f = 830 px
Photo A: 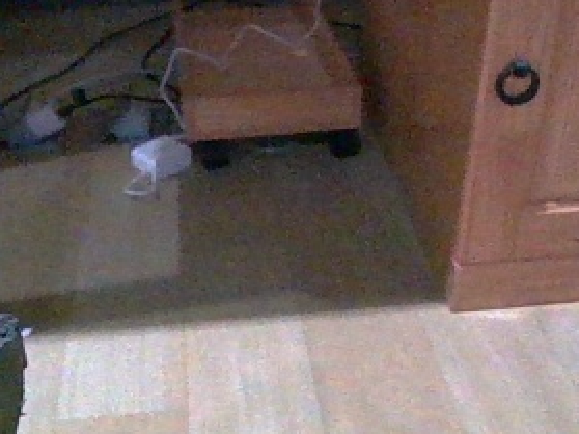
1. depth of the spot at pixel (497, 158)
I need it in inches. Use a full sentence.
The spot at pixel (497, 158) appears at a camera distance of 31.9 inches.
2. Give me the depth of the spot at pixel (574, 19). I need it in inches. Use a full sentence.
The spot at pixel (574, 19) has a depth from the camera of 29.1 inches.
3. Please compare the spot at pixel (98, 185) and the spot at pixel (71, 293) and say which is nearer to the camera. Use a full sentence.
The spot at pixel (98, 185) and the spot at pixel (71, 293) differ in depth, and the closer of them is the spot at pixel (71, 293).
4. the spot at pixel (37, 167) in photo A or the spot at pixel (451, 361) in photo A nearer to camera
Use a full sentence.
Comparing the spot at pixel (37, 167) in photo A with the spot at pixel (451, 361) in photo A, the nearer to the camera is the spot at pixel (451, 361) in photo A.
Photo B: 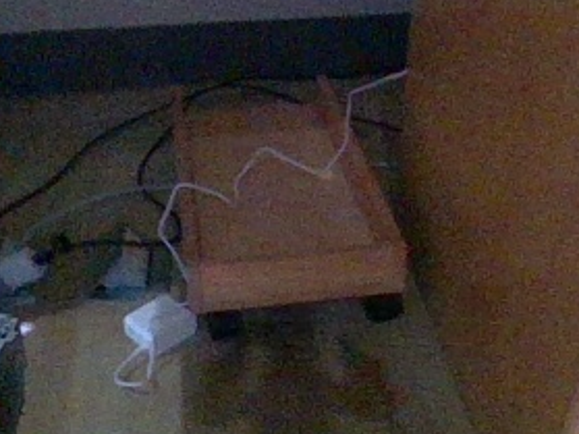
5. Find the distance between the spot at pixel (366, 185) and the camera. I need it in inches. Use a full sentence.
The estimated depth of the spot at pixel (366, 185) from the camera is 40.5 inches.
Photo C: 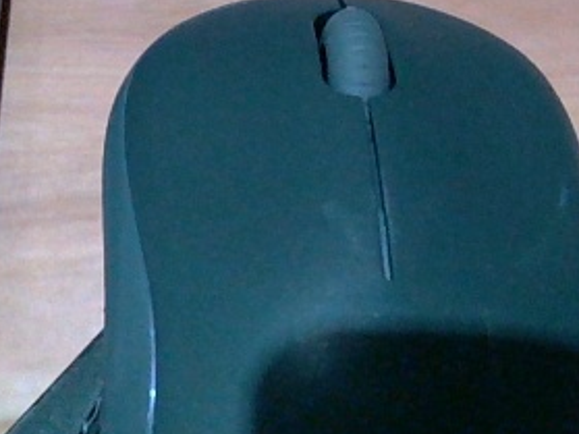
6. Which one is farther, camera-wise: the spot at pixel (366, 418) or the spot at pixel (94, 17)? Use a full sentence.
Comparing how far the spot at pixel (366, 418) and the spot at pixel (94, 17) are from the camera, the farther is the spot at pixel (94, 17).
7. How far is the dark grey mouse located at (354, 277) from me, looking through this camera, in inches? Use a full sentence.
From the viewpoint of this photo, the dark grey mouse located at (354, 277) is 3.0 inches away.
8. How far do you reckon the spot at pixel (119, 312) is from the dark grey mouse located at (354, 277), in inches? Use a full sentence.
The dark grey mouse located at (354, 277) lies at a distance from the spot at pixel (119, 312) of about 0.9 inches.
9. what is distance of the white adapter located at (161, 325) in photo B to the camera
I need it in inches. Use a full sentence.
The white adapter located at (161, 325) in photo B has a depth from the camera of 37.5 inches.
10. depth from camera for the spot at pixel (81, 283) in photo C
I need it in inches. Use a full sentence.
The spot at pixel (81, 283) in photo C appears at a camera distance of 7.4 inches.
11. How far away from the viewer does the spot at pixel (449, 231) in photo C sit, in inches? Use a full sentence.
The spot at pixel (449, 231) in photo C lies at roughly 3.2 inches from the camera.
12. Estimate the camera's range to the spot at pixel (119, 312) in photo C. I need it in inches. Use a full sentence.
Seen from the camera, the spot at pixel (119, 312) in photo C lies at a depth of 3.2 inches.
